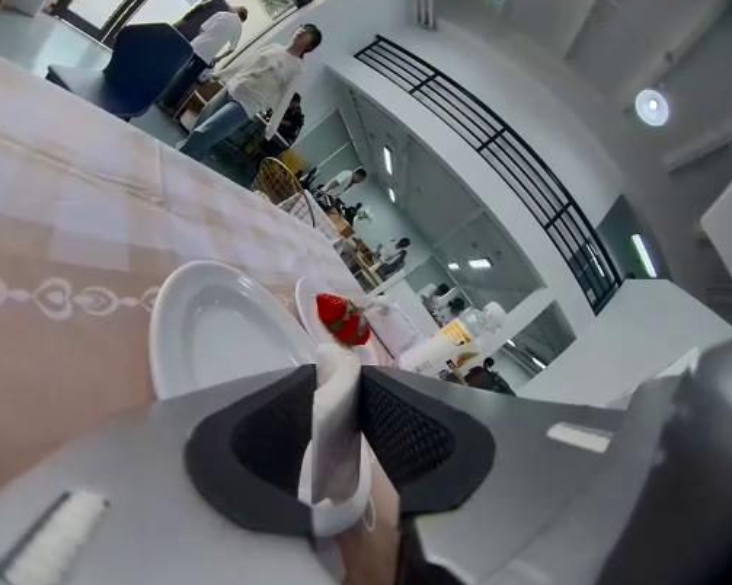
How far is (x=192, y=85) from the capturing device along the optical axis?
1328mm

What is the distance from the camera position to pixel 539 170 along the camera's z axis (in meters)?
2.57

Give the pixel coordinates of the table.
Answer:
[8,328]

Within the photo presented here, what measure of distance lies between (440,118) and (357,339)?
3.87 meters

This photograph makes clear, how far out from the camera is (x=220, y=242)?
0.518 feet

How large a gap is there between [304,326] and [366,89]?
174.88 inches

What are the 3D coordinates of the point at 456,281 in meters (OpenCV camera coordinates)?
(1.980, -0.209, 4.704)

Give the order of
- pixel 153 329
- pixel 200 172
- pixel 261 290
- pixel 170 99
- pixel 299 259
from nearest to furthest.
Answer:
pixel 153 329 < pixel 261 290 < pixel 200 172 < pixel 299 259 < pixel 170 99

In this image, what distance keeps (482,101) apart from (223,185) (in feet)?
13.94

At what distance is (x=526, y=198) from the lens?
2.67 m

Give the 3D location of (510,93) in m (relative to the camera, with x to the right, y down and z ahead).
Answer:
(2.487, -3.106, 2.411)

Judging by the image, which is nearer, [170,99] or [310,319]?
[310,319]

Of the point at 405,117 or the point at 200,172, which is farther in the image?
the point at 405,117

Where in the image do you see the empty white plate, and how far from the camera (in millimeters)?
(219,328), 110 millimeters

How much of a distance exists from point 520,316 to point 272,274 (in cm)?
336.9

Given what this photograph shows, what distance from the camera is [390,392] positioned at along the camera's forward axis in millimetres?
89

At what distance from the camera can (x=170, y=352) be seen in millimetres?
70

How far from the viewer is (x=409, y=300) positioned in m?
0.85

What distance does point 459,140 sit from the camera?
271.9 centimetres
